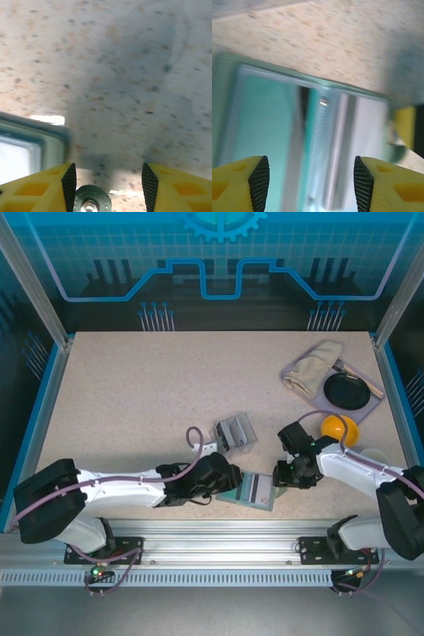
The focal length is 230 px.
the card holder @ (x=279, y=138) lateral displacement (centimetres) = left by 2
